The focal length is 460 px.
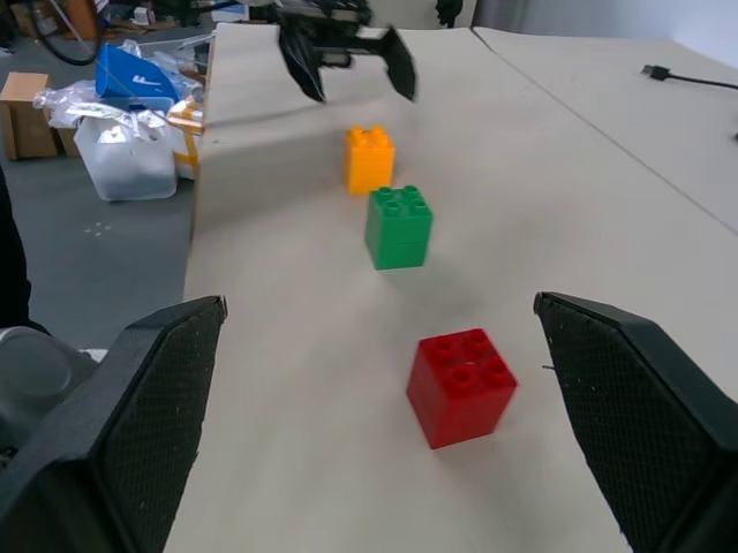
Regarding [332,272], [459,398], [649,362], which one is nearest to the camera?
[649,362]

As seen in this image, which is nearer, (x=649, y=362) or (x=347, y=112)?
(x=649, y=362)

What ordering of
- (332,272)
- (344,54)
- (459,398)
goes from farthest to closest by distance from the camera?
(344,54) > (332,272) > (459,398)

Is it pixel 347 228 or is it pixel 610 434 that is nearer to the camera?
pixel 610 434

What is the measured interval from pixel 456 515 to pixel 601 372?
0.124 meters

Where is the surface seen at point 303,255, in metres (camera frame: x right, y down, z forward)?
(-0.037, -0.012, 0.287)

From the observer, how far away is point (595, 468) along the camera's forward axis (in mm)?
80

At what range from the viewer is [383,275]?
277 millimetres

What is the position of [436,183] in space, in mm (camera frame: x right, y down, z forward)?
(58, -72, 362)

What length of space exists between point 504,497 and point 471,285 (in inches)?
4.97

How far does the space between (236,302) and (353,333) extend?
0.067 meters

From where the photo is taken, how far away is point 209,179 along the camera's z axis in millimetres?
343

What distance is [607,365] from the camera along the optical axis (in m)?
0.076

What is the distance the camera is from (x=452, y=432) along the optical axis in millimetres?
190

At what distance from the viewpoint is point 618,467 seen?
0.073 meters

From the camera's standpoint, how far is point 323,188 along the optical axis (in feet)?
1.135

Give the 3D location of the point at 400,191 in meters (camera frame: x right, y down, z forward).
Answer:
(0.022, -0.050, 0.277)

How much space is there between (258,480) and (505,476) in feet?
0.331

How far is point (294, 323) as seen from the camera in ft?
0.799

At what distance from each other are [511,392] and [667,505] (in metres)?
0.119

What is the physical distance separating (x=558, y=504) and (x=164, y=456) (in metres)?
0.169

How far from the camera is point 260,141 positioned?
39.4cm

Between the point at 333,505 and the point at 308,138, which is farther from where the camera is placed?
the point at 308,138
